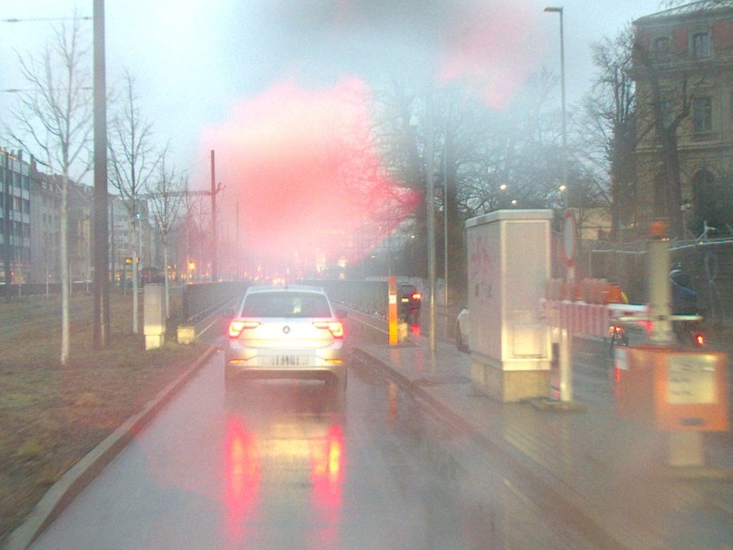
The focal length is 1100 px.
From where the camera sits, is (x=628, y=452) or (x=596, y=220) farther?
(x=596, y=220)

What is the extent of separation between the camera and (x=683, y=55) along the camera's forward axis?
4.35m

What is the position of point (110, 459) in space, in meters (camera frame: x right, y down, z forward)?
(-2.06, 1.41, 8.83)

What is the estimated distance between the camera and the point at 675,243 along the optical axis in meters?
8.55

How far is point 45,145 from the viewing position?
18829 mm

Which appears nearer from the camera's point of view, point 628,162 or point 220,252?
point 628,162

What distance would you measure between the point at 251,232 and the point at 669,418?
7449 mm

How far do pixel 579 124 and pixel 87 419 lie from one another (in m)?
5.75

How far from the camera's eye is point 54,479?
303 inches

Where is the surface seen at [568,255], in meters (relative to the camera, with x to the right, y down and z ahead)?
(2.06, -0.20, 11.37)

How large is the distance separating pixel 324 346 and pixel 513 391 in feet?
8.98

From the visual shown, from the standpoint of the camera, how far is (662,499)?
24.2 ft

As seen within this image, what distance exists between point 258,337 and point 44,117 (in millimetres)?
6870

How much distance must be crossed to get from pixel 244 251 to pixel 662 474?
756 centimetres

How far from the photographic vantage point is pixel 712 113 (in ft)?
15.0

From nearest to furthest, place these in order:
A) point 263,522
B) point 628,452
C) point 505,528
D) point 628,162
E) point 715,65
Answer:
point 715,65 → point 628,452 → point 628,162 → point 505,528 → point 263,522

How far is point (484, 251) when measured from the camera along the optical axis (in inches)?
553

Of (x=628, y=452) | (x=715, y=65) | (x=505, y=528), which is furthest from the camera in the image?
(x=505, y=528)

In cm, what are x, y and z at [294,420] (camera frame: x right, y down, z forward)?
(-94, 180, 1424)

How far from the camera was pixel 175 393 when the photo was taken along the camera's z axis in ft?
45.9

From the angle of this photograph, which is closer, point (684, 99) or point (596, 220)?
point (684, 99)

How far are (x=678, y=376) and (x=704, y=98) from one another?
377 cm

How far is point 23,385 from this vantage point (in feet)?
50.2
